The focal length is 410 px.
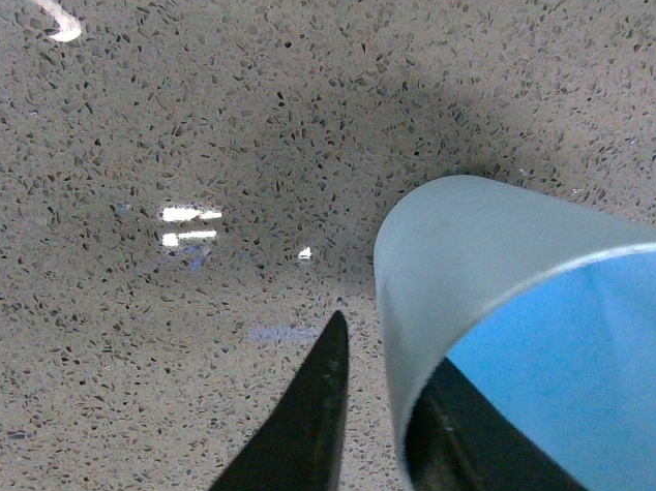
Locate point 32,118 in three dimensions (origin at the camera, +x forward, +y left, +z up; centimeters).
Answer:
(12.6, 9.1, 3.9)

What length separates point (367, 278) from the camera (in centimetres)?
15.9

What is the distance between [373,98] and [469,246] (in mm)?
74

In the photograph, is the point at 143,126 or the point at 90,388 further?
the point at 90,388

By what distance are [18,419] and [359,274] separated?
0.454 feet

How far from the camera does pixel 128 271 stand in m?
0.143

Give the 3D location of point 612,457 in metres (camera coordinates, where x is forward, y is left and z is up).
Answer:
(0.103, -0.072, -0.054)

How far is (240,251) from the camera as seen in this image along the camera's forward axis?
14.8 centimetres

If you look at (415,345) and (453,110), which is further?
(453,110)

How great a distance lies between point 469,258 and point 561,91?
105mm

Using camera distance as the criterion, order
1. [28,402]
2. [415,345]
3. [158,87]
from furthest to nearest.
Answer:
[28,402] > [158,87] > [415,345]

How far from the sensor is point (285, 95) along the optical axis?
13.6 cm

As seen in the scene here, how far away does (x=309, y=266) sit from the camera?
0.154 metres

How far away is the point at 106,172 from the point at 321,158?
71mm

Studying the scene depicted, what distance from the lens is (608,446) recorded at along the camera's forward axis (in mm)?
105

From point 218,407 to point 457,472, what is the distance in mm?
123

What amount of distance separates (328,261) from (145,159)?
0.235 feet

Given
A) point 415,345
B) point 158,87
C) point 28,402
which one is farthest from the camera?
point 28,402

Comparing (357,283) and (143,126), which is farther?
(357,283)

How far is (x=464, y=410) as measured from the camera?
69mm

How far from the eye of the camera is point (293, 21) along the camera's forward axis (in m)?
0.131

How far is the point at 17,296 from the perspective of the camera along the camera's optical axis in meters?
0.139

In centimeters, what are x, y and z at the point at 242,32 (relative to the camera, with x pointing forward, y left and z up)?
(12.9, 2.7, 6.7)
